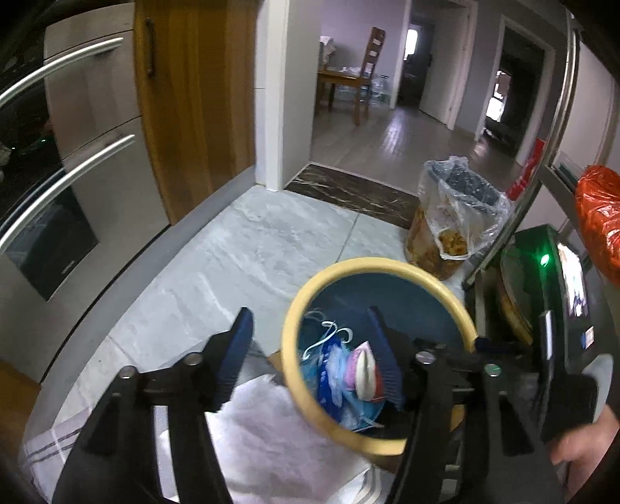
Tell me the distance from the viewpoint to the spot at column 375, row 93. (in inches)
About 93.3 in
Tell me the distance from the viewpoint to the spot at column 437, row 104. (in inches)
About 101.9 in
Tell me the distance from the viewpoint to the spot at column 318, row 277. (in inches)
About 11.8 in
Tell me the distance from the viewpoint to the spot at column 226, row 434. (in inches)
About 7.4 in
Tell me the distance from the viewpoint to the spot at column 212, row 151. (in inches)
About 24.8 in
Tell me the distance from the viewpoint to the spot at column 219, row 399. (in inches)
About 2.7 in
